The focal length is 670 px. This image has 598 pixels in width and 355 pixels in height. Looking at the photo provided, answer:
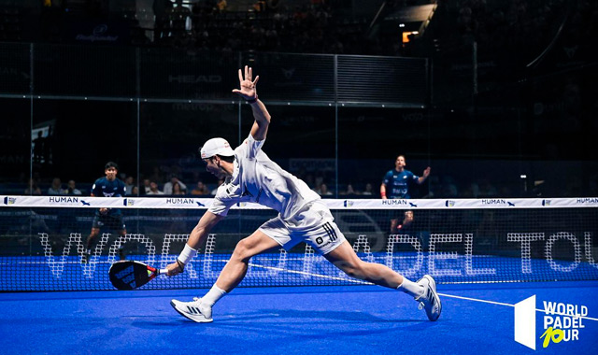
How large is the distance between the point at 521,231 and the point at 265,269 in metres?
5.28

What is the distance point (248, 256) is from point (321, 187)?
903 centimetres

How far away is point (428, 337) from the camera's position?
5.29 m

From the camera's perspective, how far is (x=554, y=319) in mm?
5914

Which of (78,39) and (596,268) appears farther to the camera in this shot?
(78,39)

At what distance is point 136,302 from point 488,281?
15.2ft

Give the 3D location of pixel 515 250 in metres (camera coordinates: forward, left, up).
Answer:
(12.64, -4.09, -1.39)

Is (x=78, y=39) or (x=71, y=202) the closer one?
(x=71, y=202)

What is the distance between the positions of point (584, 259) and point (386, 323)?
21.6ft

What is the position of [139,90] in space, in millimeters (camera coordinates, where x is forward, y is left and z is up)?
(13859, 3302, 1811)

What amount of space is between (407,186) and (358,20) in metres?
7.20

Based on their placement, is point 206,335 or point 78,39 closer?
point 206,335

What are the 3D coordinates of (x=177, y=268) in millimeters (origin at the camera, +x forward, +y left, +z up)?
(6125, 1108, -834)

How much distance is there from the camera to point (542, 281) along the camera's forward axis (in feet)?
29.1

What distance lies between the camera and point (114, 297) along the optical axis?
753cm

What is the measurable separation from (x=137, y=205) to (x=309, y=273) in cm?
301

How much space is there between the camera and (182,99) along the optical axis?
1414cm

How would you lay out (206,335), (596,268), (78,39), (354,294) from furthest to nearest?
(78,39), (596,268), (354,294), (206,335)

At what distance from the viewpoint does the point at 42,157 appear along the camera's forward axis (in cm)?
1391

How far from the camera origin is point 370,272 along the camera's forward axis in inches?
223

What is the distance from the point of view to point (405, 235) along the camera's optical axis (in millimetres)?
13320

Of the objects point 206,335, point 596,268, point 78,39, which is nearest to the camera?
point 206,335

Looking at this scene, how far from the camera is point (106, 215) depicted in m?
11.8
